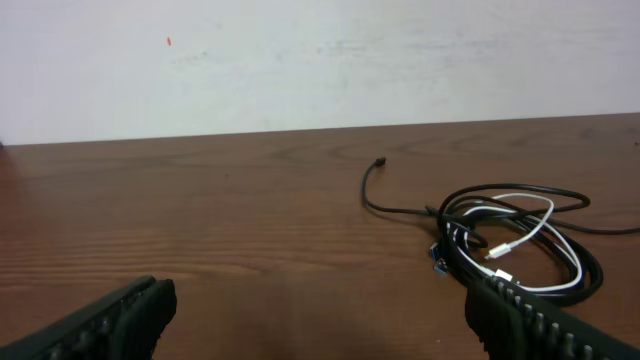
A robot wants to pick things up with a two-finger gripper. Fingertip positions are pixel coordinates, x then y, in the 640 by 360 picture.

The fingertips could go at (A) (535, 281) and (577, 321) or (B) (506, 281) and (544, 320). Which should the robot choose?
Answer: A

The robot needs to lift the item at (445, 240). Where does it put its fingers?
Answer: [[432, 223], [490, 240]]

